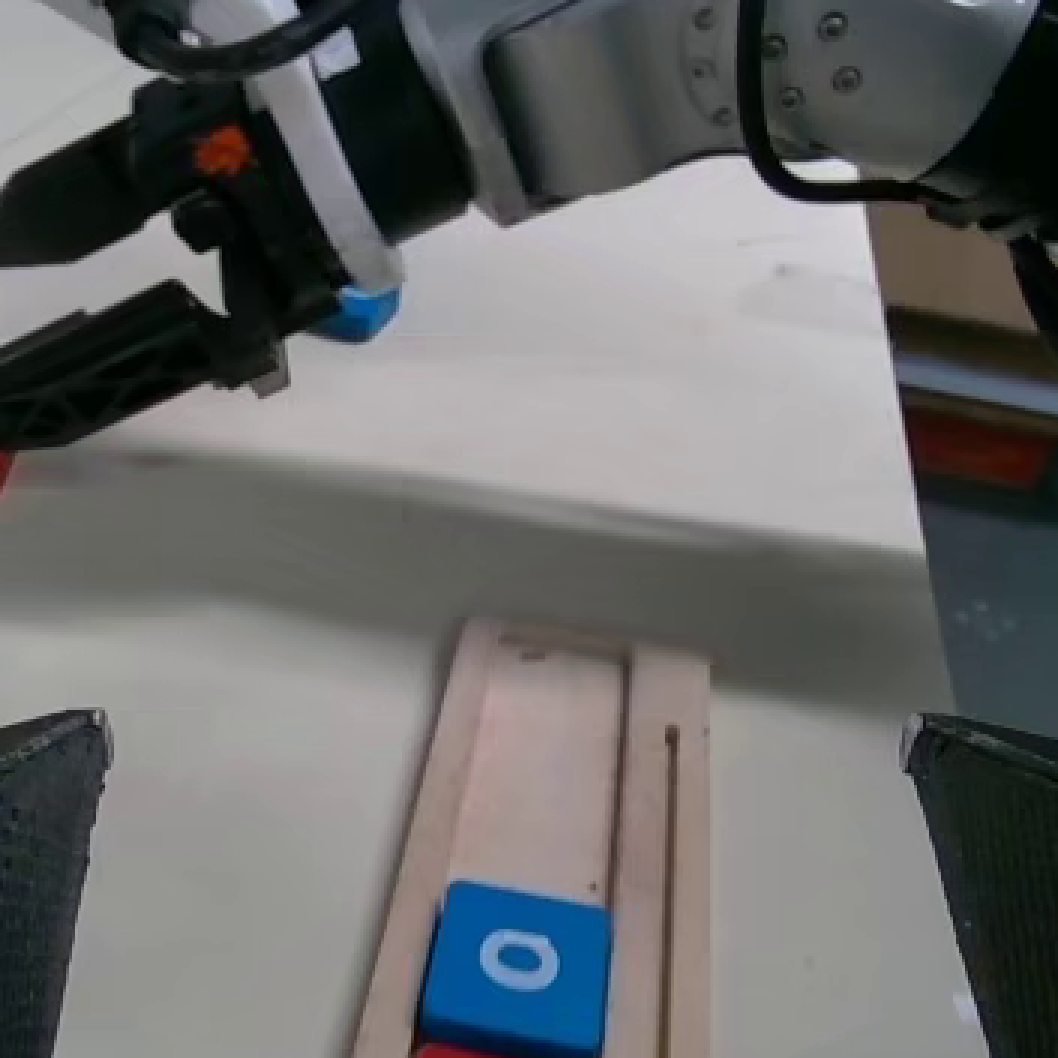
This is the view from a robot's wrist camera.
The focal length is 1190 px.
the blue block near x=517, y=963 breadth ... 3 cm
